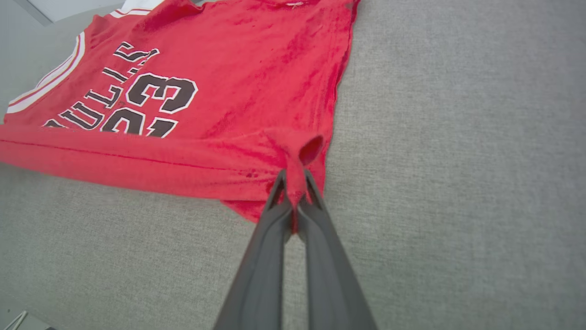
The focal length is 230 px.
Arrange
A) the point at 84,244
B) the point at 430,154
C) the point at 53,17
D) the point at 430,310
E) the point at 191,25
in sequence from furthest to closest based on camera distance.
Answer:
the point at 53,17 > the point at 191,25 > the point at 84,244 > the point at 430,154 > the point at 430,310

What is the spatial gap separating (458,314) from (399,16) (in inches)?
10.16

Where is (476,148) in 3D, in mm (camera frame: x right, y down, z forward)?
(130, -9, 152)

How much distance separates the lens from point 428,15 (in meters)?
0.22

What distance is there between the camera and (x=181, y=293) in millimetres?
156

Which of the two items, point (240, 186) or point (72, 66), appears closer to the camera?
point (240, 186)

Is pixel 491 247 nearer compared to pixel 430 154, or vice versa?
pixel 491 247

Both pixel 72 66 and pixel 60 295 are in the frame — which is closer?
pixel 60 295

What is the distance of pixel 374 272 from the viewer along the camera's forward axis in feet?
0.45

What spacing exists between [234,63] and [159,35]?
13.7cm

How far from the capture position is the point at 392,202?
0.15 m

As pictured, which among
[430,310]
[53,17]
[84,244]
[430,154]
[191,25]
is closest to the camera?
[430,310]

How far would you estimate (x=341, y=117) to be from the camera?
0.18 metres

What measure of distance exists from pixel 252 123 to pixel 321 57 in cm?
9.1

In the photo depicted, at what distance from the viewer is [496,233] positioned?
13.1 cm

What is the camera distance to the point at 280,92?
0.653 feet

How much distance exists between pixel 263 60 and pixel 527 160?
226mm

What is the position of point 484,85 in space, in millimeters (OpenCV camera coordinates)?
(154, -60, 172)

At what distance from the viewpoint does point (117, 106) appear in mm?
235

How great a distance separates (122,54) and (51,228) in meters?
0.21

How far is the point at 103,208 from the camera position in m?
0.20

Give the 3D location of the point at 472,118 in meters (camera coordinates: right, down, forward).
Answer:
(0.135, -0.032, 0.162)

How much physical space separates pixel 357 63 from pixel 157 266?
238mm
